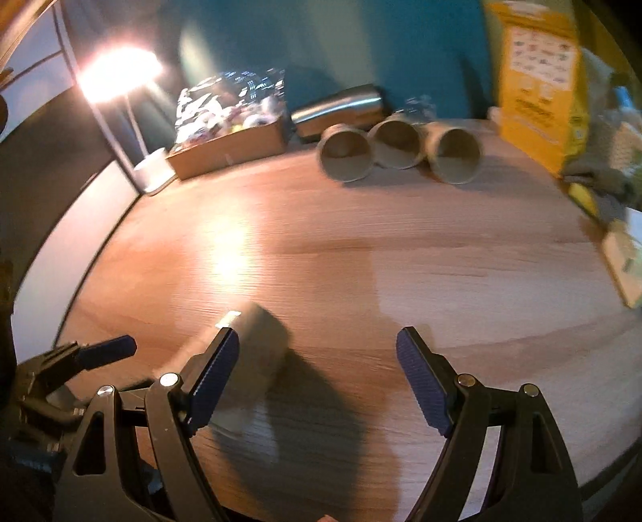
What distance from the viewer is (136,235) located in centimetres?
38.8

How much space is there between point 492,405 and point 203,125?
52.4cm

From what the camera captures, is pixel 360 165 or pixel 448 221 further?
pixel 360 165

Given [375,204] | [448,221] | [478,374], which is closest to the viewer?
[478,374]

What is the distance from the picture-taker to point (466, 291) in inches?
7.39

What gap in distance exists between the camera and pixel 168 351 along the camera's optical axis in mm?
218

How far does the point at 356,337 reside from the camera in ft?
0.625

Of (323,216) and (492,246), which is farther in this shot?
(323,216)

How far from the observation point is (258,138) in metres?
0.394

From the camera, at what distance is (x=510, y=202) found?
0.230m

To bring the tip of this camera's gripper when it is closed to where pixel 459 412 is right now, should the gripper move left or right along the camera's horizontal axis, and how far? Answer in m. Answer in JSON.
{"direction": "right", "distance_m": 0.044}

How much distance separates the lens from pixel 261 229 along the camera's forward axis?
29.8cm

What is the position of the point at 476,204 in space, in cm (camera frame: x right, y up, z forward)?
(18.2, 6.7, 24.2)

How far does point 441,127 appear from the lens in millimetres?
246

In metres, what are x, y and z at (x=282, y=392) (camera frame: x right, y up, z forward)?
(-0.029, -0.101, 0.175)

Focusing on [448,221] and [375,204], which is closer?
[448,221]

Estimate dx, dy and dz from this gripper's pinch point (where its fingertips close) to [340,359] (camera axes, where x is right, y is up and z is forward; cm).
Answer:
(1.5, -3.9, 5.3)

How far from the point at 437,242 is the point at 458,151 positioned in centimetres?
14.1

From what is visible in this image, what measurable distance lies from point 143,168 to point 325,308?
553mm

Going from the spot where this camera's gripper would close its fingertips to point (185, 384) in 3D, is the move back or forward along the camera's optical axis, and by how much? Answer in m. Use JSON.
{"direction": "back", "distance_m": 0.052}

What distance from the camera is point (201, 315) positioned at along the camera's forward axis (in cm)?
23.8

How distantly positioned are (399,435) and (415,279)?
132mm

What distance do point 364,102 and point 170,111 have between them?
1.409ft

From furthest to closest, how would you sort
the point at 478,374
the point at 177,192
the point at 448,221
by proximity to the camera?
the point at 177,192 → the point at 448,221 → the point at 478,374

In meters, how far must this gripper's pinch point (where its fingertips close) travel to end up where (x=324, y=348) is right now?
0.070

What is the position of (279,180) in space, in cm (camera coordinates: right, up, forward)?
(-6.0, 12.3, 36.0)

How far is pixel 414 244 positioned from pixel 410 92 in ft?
1.160
